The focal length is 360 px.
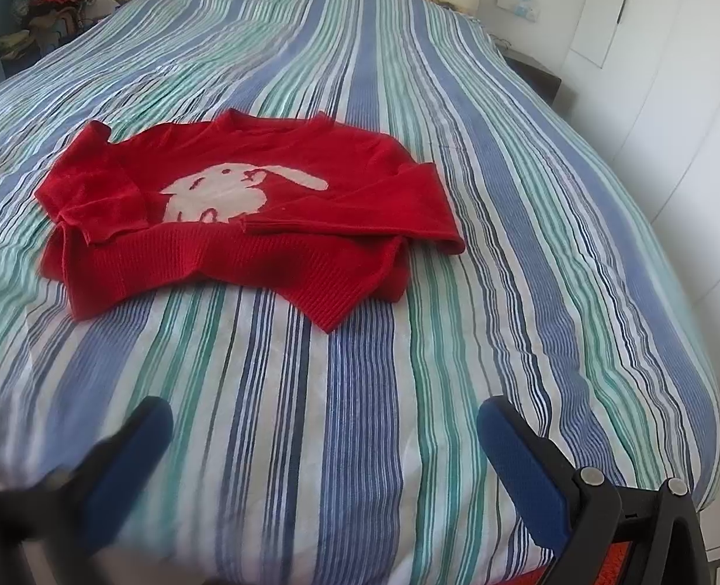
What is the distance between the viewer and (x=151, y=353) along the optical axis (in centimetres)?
21.7

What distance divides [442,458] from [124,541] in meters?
0.208

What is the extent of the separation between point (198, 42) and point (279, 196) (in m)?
0.818

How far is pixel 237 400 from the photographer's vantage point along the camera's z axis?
211 mm

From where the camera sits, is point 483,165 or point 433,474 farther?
point 483,165

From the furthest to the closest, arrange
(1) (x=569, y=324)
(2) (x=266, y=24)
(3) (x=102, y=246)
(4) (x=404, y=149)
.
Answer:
(2) (x=266, y=24) > (4) (x=404, y=149) > (1) (x=569, y=324) > (3) (x=102, y=246)

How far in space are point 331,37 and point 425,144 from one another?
71.6 cm

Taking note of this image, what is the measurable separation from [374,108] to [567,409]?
0.483 metres

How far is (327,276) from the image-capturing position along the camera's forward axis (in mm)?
265

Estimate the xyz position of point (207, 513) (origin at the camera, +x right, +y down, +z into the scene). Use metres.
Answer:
(-0.084, 0.127, 0.162)

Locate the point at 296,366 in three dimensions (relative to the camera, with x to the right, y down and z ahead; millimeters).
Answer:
(-43, 51, 238)

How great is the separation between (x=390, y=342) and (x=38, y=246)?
1.150 ft

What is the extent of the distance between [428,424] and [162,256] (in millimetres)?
231

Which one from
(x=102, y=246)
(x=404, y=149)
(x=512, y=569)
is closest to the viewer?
(x=512, y=569)

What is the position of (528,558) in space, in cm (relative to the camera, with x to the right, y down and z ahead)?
(12.1, 17.9, 17.4)

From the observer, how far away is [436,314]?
291 millimetres

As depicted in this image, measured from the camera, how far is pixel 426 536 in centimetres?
18.1

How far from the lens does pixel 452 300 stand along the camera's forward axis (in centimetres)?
30.2

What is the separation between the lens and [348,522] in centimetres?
17.8

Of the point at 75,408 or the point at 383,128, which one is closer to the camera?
the point at 75,408

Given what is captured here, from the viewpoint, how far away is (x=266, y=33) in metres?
0.846

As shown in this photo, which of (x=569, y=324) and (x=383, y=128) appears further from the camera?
(x=383, y=128)

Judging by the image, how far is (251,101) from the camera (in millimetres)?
468
